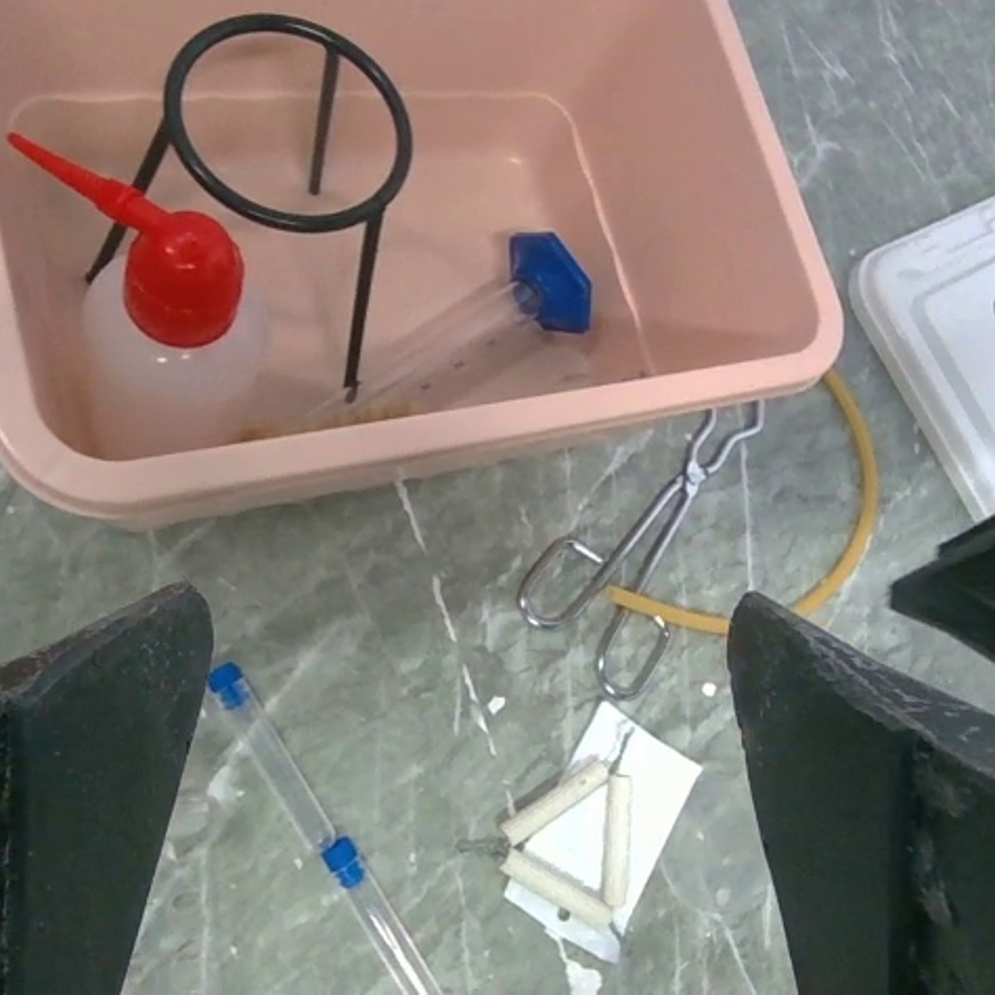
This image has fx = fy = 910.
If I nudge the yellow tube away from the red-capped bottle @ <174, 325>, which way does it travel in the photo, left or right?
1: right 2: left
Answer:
1: right
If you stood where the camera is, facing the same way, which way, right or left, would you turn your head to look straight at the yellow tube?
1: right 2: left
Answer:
1: right
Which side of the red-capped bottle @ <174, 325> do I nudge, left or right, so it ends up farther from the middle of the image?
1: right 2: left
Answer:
1: right
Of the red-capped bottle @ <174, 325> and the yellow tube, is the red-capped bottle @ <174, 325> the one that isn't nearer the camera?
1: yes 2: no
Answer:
2: no
